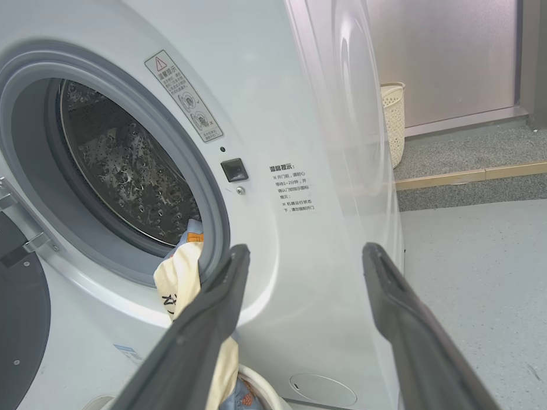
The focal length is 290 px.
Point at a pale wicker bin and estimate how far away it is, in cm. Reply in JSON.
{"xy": [393, 117], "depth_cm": 86.4}
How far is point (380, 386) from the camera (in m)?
0.409
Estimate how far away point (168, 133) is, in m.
0.278
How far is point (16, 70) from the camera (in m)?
0.290
